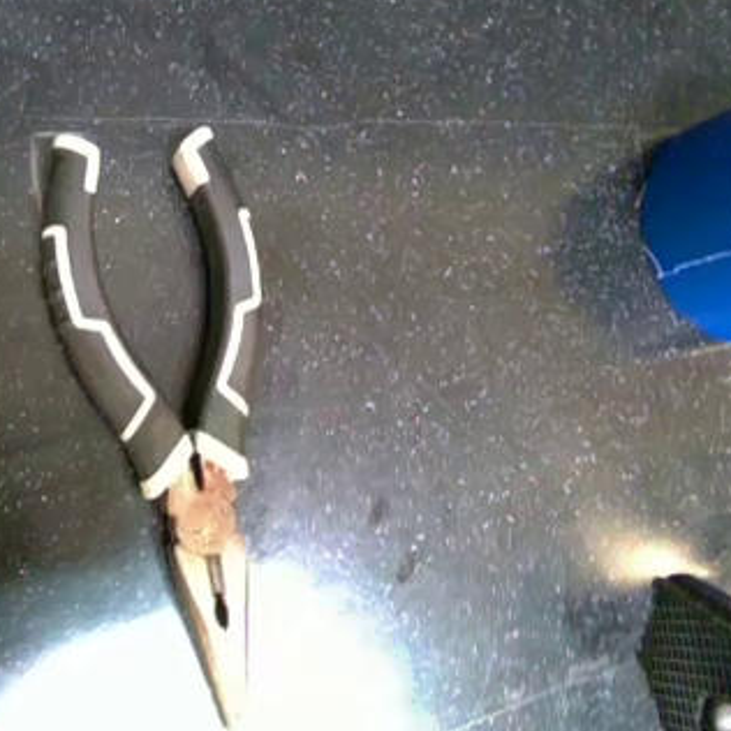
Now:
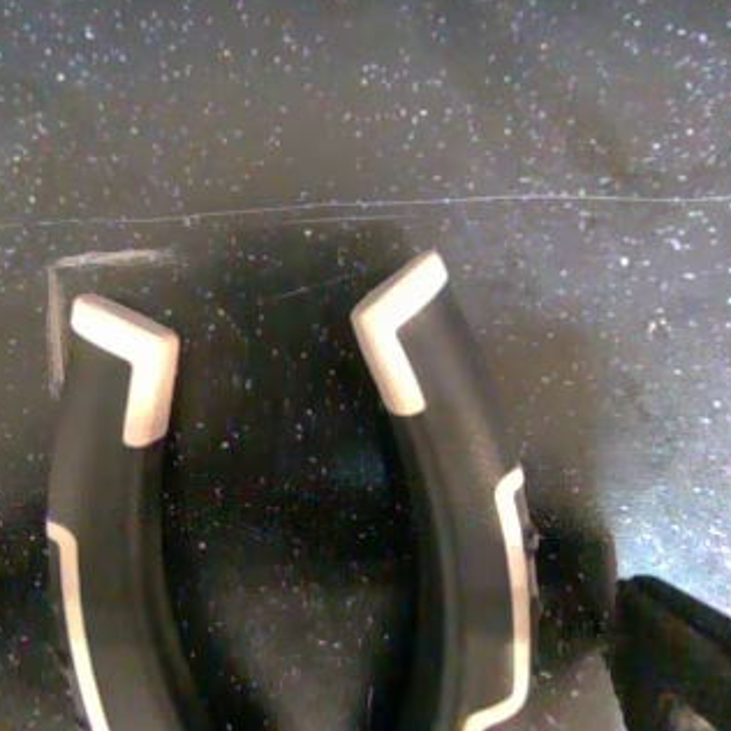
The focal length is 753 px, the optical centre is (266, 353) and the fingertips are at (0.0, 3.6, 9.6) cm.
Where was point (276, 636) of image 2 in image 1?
[144, 313]
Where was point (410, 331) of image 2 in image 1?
[201, 150]
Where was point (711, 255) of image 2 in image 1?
[317, 150]
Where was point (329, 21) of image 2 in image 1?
[154, 45]
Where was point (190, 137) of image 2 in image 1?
[96, 86]
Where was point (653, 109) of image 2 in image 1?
[288, 92]
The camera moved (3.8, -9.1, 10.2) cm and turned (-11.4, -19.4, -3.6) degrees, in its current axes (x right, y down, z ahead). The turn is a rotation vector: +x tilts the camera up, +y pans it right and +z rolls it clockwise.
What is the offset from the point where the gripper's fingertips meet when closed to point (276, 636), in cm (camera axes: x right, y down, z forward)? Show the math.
Same point in image 1: (144, 313)
Lens distortion: small
With the camera's turn undone = (144, 313) rotated by (11.4, 19.4, 3.6) degrees = (410, 158)
Shift in y = 158 - 636 = -478 px
Pixels from centre = 158 - 353 = -195 px
Depth = (focal length × move down - pixels from centre × move ahead) / shift = (753 × (-9.1) - (-195) × 10.2) / (-478) = (-6852.3 - (-1989)) / (-478) = -4863.3 / (-478) = 10.2 cm
Right of the camera = (x - centre x) × depth / focal length = (276 - 266) × 10.2 / 753 = 0.1 cm
Down from the camera = (y - centre y) × depth / focal length = (636 - 353) × 10.2 / 753 = 3.8 cm
Offset = (right, down, depth) - fingertips = (0.1, 3.8, 10.2) - (0.0, 3.6, 9.6) = (0.1, 0.2, 0.6) cm
Would closing now pinch that exact spot? yes
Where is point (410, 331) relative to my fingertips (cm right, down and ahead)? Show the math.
Same point in image 1: (201, 150)
Lens distortion: small
With the camera's turn undone = (201, 150) rotated by (11.4, 19.4, 3.6) degrees = (486, -29)
Shift in y = -29 - 331 = -360 px
Pixels from centre = -29 - 353 = -382 px
Depth = (focal length × move down - pixels from centre × move ahead) / shift = (753 × (-9.1) - (-382) × 10.2) / (-360) = (-6852.3 - (-3896.4)) / (-360) = -2955.9 / (-360) = 8.2 cm
Right of the camera = (x - centre x) × depth / focal length = (410 - 266) × 8.2 / 753 = 1.6 cm
Down from the camera = (y - centre y) × depth / focal length = (331 - 353) × 8.2 / 753 = -0.2 cm
Offset = (right, down, depth) - fingertips = (1.6, -0.2, 8.2) - (0.0, 3.6, 9.6) = (1.6, -3.8, -1.4) cm
Would closing now pinch that exact spot? no
